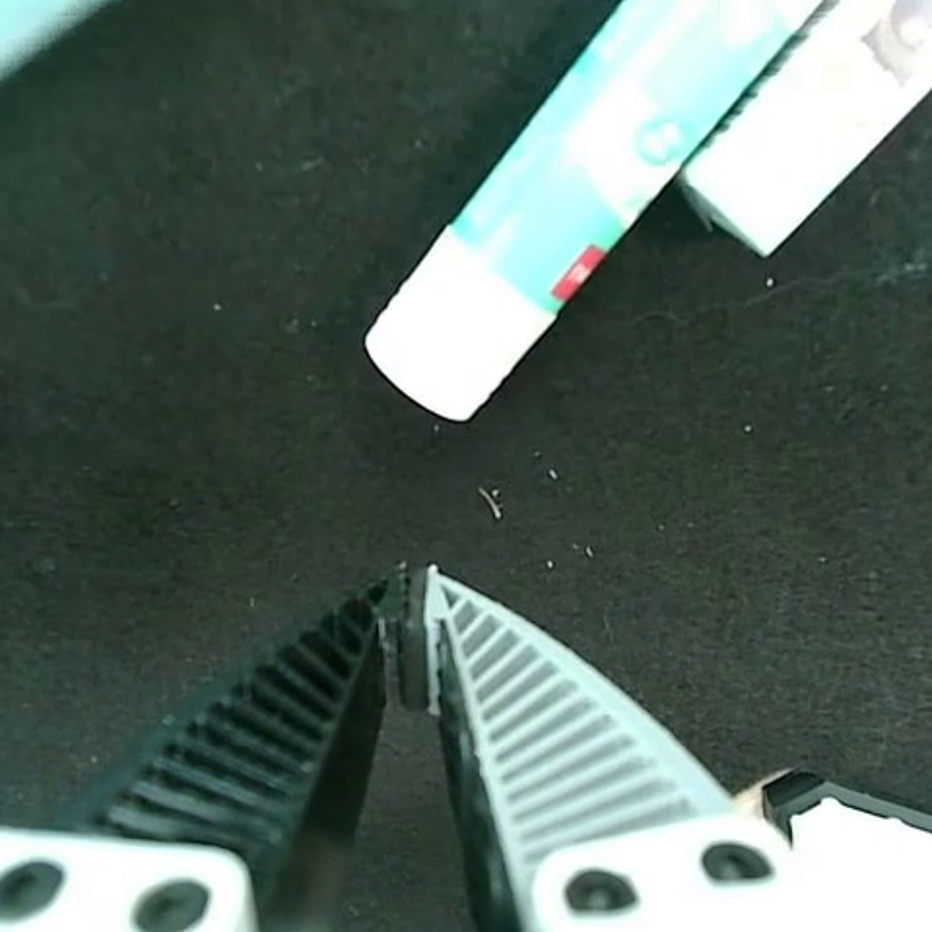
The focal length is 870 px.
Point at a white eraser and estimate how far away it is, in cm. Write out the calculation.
Pixel: (845, 107)
Opposite edges: (795, 45), (886, 135)
Apparent size = sqrt((886 - 795)^2 + (135 - 45)^2) = 128 px
Actual size: about 1.8 cm
Distance from the camera = focal length * actual size / apparent size = 870 * 1.8 / 128 = 12.2 cm
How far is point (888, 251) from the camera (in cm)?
14.5
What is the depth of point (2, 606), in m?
0.171
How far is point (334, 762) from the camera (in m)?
0.101
